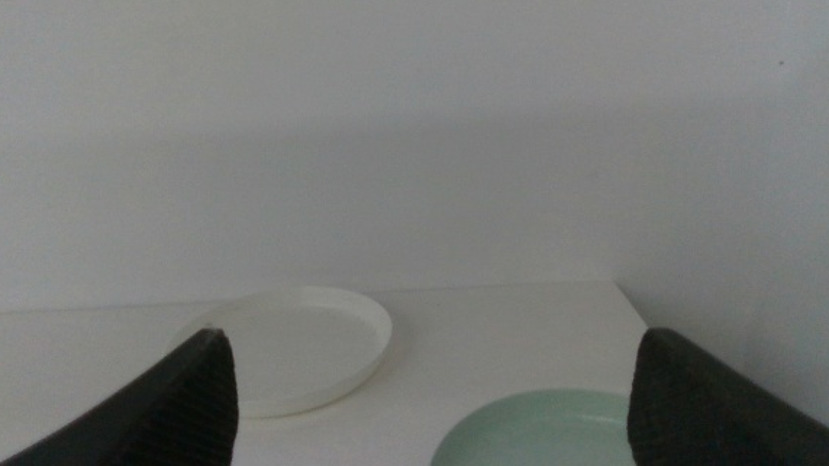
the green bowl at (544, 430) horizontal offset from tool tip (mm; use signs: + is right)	91
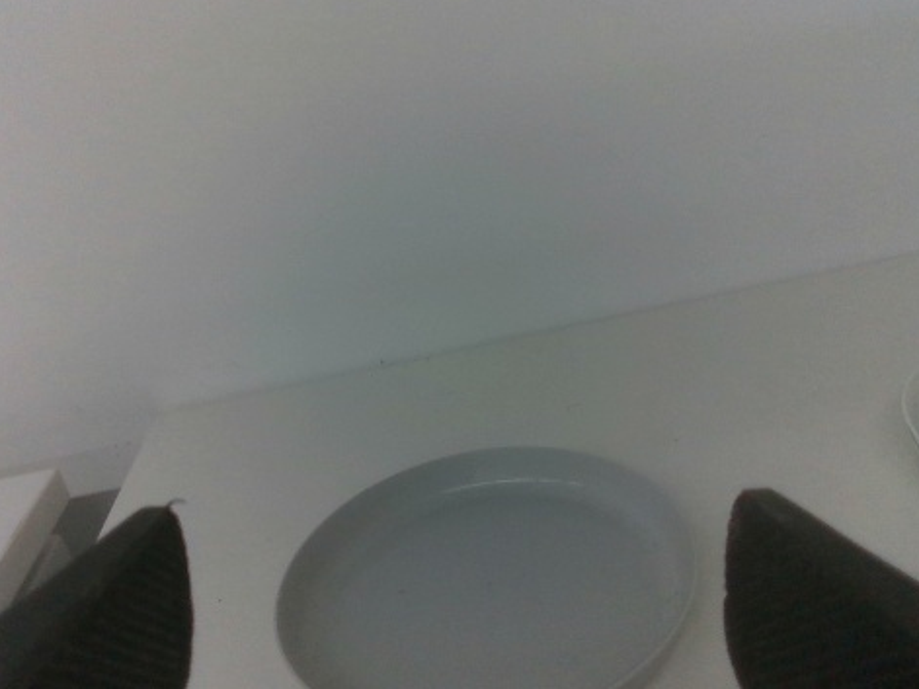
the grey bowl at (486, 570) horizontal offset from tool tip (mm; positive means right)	24
